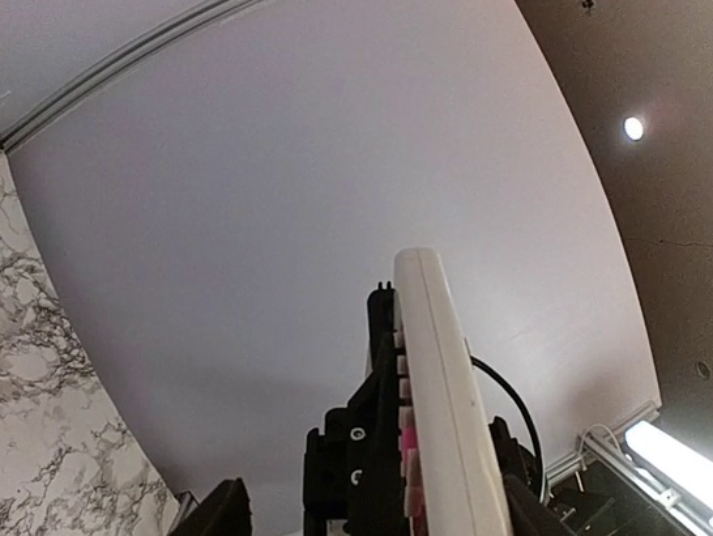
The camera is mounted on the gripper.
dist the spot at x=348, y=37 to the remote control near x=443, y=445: 718 millimetres
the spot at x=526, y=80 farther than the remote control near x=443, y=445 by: 605 millimetres
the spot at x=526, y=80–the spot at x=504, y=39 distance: 83 millimetres
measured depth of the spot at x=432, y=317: 120 millimetres
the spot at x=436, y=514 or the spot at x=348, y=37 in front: the spot at x=436, y=514
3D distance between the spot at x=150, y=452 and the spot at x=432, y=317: 762 millimetres
